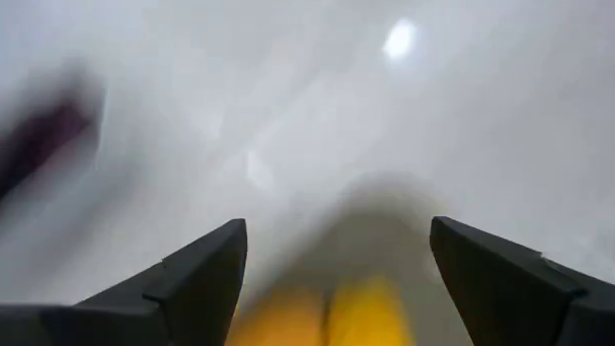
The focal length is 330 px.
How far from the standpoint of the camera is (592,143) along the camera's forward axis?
207 mm

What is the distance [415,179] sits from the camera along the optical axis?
0.201m

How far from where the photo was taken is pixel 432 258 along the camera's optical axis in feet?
0.645

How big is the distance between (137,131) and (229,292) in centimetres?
14.3

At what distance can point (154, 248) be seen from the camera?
191 millimetres

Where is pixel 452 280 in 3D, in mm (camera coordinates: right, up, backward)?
(41, -30, -92)

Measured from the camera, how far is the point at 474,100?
0.206 meters

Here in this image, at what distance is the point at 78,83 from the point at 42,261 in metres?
0.106

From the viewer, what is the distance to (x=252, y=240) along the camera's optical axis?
0.634 ft

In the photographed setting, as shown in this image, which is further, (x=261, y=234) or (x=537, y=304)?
(x=261, y=234)

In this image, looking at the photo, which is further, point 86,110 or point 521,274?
point 86,110

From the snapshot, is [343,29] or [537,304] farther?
[343,29]

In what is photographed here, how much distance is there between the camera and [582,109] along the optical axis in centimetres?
20.9

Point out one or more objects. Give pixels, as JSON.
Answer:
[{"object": "lemons", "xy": [328, 317]}]

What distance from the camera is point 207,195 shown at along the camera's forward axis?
19.4 centimetres

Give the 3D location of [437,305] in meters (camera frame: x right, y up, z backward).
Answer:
(0.077, -0.079, -0.194)

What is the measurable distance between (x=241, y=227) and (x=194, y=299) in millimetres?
34
